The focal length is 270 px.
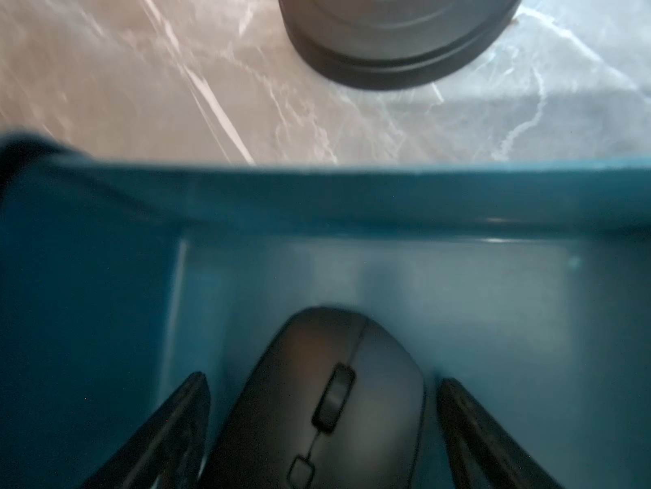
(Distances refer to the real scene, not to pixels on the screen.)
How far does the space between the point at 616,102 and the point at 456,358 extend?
110mm

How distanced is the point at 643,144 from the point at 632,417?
0.089 meters

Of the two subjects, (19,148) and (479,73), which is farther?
(479,73)

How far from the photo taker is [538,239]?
0.322ft

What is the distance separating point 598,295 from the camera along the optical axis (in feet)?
0.303

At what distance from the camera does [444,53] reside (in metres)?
0.107

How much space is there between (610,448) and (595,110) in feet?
0.367

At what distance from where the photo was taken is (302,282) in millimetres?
117

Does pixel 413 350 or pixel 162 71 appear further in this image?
pixel 162 71

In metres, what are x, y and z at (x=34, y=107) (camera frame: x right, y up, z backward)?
(-0.178, 0.078, -0.174)

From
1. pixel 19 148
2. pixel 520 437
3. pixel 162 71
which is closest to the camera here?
pixel 19 148

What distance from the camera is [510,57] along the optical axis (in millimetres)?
111

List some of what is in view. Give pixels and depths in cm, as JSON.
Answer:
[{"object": "black mouse", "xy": [327, 406], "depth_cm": 8.2}]

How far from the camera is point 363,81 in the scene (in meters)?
0.120

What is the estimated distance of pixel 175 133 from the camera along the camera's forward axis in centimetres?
14.6

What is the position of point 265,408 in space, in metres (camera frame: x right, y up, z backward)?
(-0.018, -0.047, -0.085)

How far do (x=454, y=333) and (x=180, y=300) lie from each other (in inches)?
4.55

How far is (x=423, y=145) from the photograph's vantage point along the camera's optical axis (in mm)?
115
